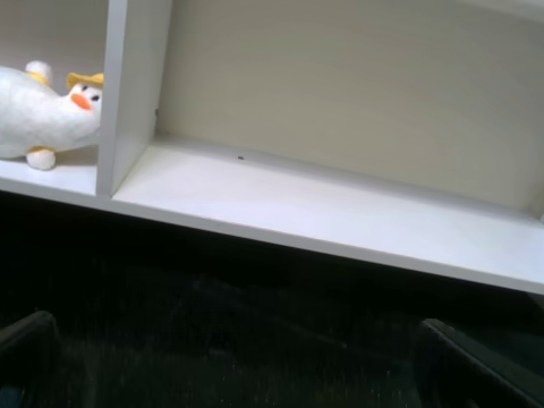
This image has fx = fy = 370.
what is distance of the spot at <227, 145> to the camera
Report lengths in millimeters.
472 millimeters.
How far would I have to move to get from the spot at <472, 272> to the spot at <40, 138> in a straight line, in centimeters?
39 centimeters.
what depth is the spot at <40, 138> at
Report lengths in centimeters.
28 centimeters.
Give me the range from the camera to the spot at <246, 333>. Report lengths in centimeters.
33 centimeters.
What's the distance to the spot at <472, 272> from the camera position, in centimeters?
36 centimeters.
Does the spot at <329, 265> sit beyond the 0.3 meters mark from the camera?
Yes.
